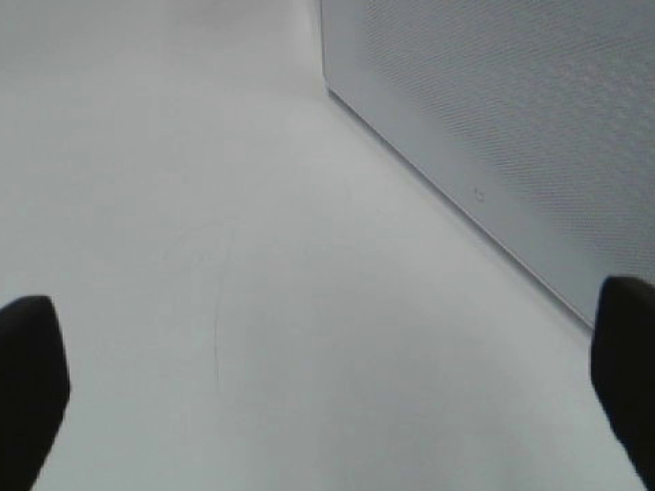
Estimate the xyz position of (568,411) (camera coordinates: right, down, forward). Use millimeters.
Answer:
(129, 88, 370)

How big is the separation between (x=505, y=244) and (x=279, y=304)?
0.147 m

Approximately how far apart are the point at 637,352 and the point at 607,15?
0.689 feet

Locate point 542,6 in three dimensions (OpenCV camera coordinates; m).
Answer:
(0.097, -0.109, 0.300)

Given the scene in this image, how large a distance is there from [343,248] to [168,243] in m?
0.117

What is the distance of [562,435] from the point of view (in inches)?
14.26

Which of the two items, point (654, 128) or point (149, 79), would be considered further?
point (149, 79)

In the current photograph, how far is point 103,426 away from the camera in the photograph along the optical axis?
37.7cm

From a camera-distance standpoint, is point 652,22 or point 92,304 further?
point 92,304

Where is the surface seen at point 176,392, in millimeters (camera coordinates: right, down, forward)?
(-85, 82, 387)

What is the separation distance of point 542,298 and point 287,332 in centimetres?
15.5

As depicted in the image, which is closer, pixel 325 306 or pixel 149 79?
pixel 325 306

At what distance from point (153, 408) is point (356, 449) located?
114 millimetres

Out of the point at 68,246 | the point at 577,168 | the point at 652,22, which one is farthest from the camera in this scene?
the point at 68,246

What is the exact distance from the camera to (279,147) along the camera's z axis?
0.500m

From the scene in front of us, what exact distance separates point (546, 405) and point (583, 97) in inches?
6.59

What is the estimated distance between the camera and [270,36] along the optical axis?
583 millimetres

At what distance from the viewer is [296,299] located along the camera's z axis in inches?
16.51

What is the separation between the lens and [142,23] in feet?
1.975

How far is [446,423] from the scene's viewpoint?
1.210ft

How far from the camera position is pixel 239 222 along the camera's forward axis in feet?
1.502

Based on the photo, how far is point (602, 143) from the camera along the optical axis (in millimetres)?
310

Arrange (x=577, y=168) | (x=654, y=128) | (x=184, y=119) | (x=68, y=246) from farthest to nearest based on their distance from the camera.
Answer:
(x=184, y=119) → (x=68, y=246) → (x=577, y=168) → (x=654, y=128)
